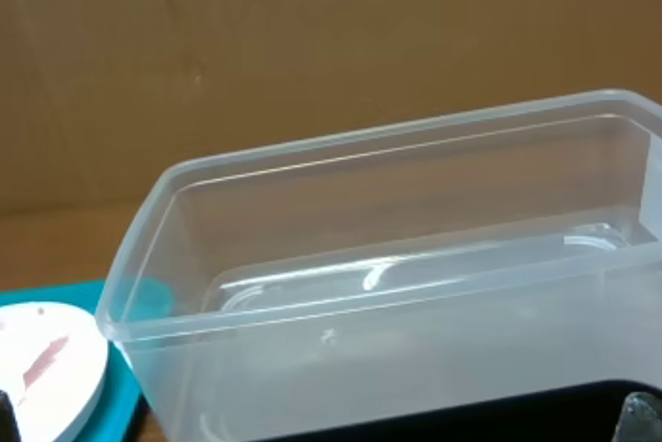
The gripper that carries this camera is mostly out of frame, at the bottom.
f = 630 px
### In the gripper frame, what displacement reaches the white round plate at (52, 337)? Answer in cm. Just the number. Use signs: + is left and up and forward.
(18.0, -19.2, 27.3)

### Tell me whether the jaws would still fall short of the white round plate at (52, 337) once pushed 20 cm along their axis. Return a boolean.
true

